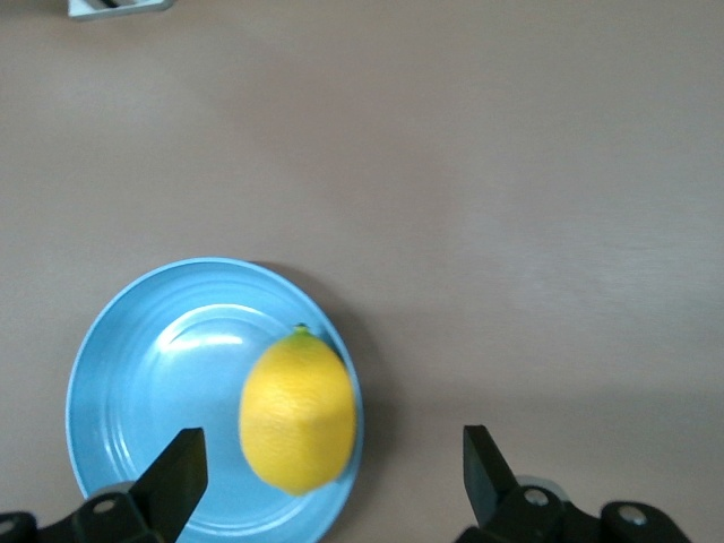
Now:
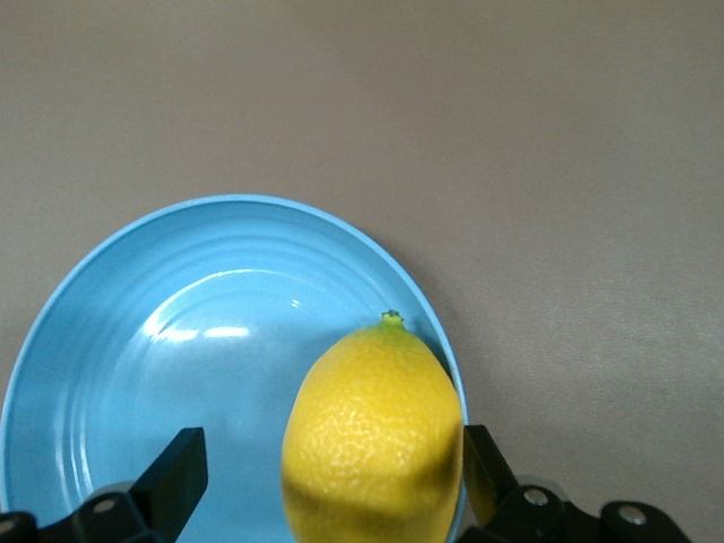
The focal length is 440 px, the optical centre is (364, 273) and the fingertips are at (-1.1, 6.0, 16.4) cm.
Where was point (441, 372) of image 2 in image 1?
[332, 359]
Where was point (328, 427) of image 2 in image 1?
[259, 404]
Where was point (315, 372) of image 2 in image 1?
[252, 371]
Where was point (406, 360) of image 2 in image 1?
[304, 356]
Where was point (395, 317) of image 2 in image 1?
[302, 327]
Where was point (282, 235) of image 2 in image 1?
[229, 281]
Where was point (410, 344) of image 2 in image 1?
[309, 345]
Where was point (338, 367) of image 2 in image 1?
[263, 366]
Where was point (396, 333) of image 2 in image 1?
[300, 338]
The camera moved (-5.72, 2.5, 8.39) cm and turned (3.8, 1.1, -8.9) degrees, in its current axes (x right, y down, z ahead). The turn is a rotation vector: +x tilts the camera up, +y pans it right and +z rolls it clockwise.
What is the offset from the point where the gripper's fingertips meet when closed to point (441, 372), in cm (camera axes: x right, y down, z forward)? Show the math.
In image 1: (332, 359)
Lens distortion: small
With the camera's turn undone = (332, 359) rotated by (-3.8, -1.1, 8.9) degrees = (308, 383)
Shift in x = 308 - 441 = -133 px
Pixels from centre = 308 - 364 = -56 px
Depth = (focal length · move right - pixels from centre · move ahead) / shift = (440 · (-5.72) - (-56) · 8.39) / (-133) = (-2516.8 - (-469.84)) / (-133) = -2046.96 / (-133) = 15.4 cm
Right of the camera = (x - centre x) · depth / focal length = (441 - 364) · 15.4 / 440 = 2.7 cm
Down from the camera = (y - centre y) · depth / focal length = (372 - 273) · 15.4 / 440 = 3.5 cm
From the fingertips = (right, down, depth) - fingertips = (2.7, 3.5, 15.4) - (-1.1, 6.0, 16.4) = (3.8, -2.5, -1.0) cm
Would the fingertips close on that exact spot? no
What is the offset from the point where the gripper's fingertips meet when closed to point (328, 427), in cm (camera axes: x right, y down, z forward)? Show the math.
In image 1: (259, 404)
Lens distortion: small
With the camera's turn undone = (259, 404) rotated by (-3.8, -1.1, 8.9) degrees = (226, 418)
Shift in x = 226 - 328 = -102 px
Pixels from centre = 226 - 364 = -138 px
Depth = (focal length · move right - pixels from centre · move ahead) / shift = (440 · (-5.72) - (-138) · 8.39) / (-102) = (-2516.8 - (-1157.82)) / (-102) = -1358.98 / (-102) = 13.3 cm
Right of the camera = (x - centre x) · depth / focal length = (328 - 364) · 13.3 / 440 = -1.1 cm
Down from the camera = (y - centre y) · depth / focal length = (427 - 273) · 13.3 / 440 = 4.7 cm
From the fingertips = (right, down, depth) - fingertips = (-1.1, 4.7, 13.3) - (-1.1, 6.0, 16.4) = (0.0, -1.3, -3.1) cm
Would the fingertips close on that exact spot? maybe
